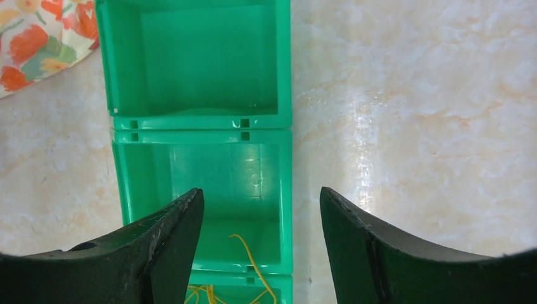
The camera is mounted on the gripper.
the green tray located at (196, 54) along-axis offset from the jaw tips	17.3 centimeters
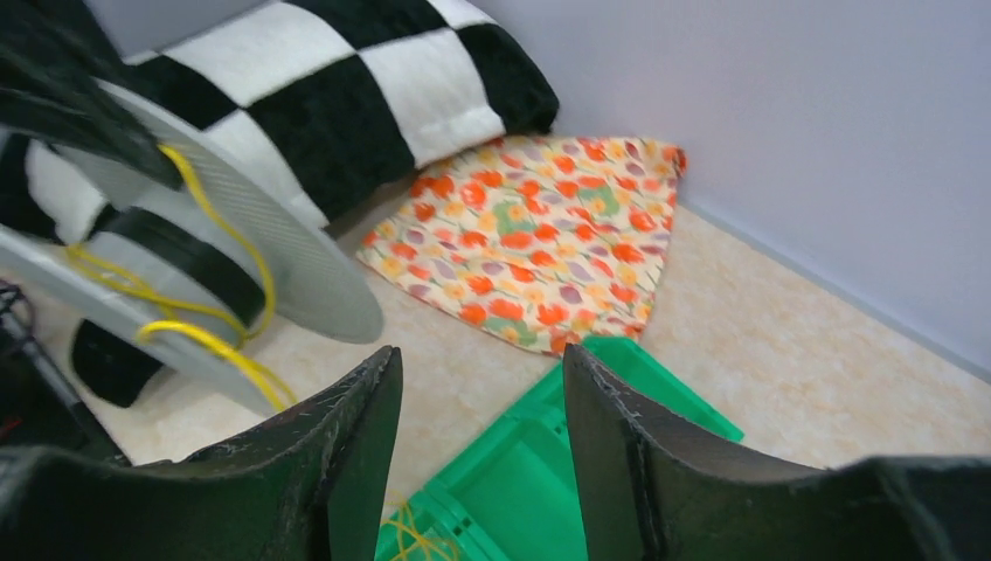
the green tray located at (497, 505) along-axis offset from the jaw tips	7.0 centimeters
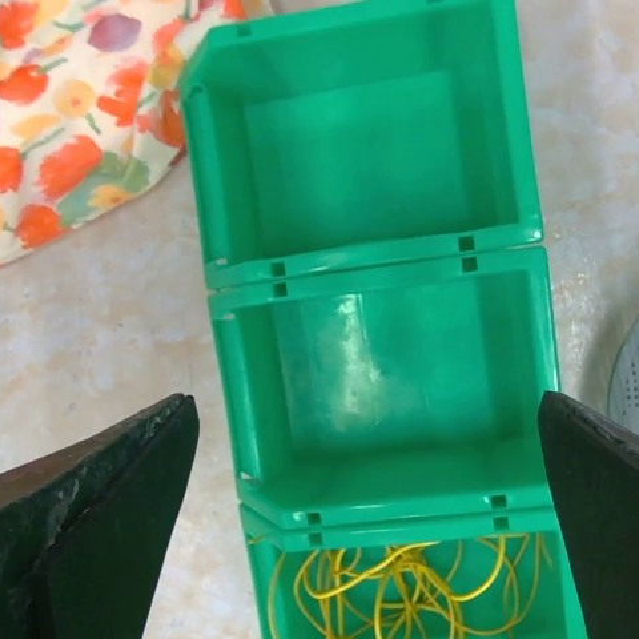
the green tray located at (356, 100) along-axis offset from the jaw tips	23.8 centimeters
